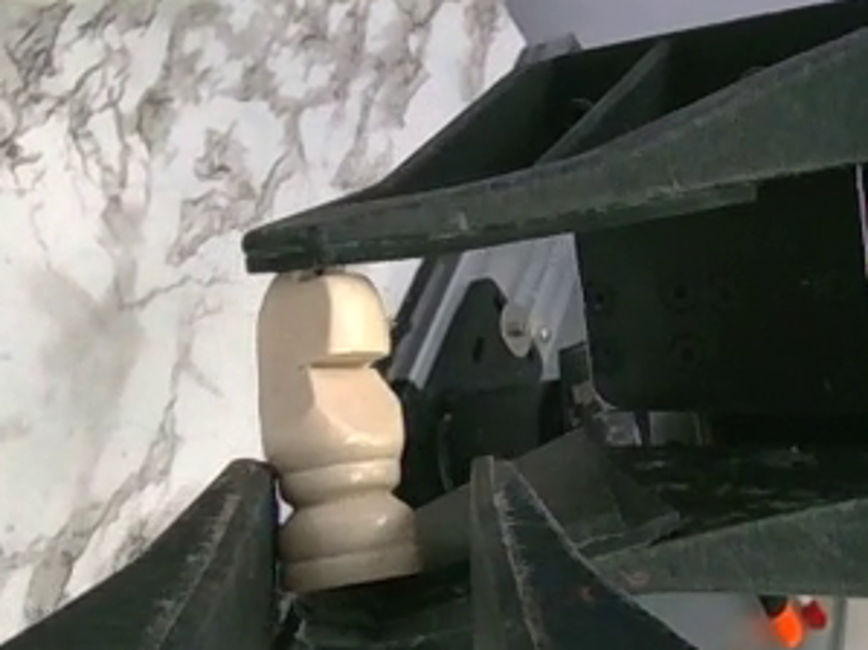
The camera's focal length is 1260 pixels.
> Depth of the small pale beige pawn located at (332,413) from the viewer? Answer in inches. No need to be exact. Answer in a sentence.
In this image, the depth of the small pale beige pawn located at (332,413) is roughly 6 inches.
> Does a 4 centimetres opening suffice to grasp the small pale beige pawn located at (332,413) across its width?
yes
